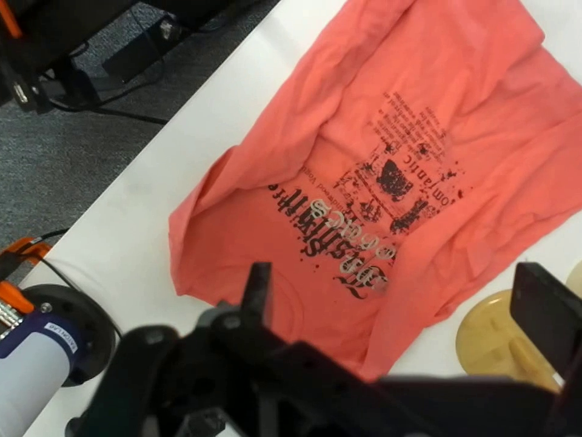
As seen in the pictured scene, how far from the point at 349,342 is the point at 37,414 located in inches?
15.40

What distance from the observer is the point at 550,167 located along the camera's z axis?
535 mm

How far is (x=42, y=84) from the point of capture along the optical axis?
49.2 centimetres

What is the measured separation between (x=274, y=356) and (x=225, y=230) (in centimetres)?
49.4

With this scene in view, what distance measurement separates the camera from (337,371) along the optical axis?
89 mm

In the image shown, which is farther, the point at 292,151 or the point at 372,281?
the point at 372,281

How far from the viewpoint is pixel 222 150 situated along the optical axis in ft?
1.816

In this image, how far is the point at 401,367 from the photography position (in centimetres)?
65.1

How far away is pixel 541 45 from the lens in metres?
0.496

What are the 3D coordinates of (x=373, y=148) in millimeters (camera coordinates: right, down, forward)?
(101, -86, 543)

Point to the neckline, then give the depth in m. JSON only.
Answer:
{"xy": [293, 301], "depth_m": 0.613}

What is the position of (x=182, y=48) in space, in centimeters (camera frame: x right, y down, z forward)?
(-30.2, -47.5, 125.5)

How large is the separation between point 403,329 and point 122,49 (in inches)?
41.28

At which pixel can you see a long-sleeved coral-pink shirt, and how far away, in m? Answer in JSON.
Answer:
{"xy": [363, 182], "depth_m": 0.560}

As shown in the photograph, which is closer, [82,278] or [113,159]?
[82,278]

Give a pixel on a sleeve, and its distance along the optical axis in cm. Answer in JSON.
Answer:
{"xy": [569, 170], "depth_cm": 53.5}

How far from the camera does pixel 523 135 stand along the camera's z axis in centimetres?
53.1

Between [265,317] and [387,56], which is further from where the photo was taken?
[387,56]

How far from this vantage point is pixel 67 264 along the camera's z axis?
61.5 cm

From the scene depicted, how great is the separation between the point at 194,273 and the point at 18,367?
224mm
